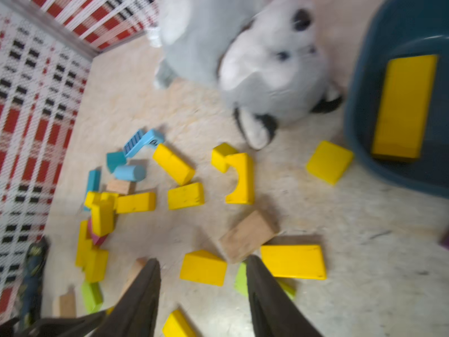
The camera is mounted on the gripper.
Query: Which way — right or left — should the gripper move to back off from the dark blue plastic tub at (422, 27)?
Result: Left.
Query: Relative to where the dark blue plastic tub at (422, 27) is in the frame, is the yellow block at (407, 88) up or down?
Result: Down.
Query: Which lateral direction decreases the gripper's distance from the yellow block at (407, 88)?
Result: Right.
